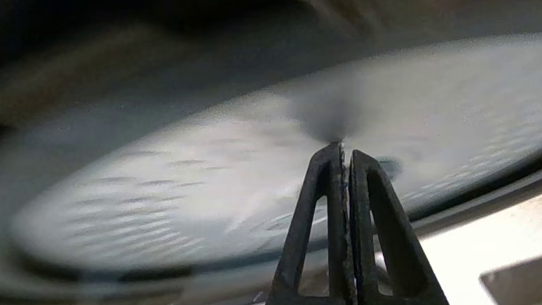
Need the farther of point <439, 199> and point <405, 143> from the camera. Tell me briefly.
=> I'd go with point <439, 199>.
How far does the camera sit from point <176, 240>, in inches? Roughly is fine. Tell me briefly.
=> That's 8 inches.
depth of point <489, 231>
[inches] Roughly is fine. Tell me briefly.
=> Maybe 26 inches.
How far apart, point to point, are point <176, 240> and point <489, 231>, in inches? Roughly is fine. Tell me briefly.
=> The distance is about 24 inches.
